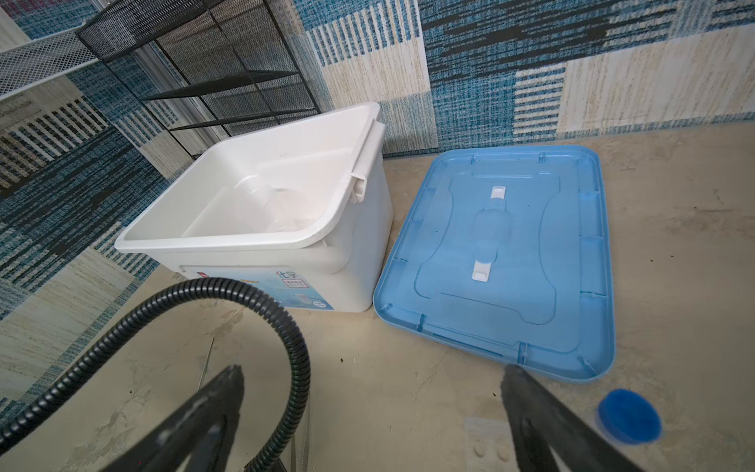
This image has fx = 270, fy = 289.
shift to point the fingers at the blue cap at (627, 415) - Right 10 cm and down 2 cm.
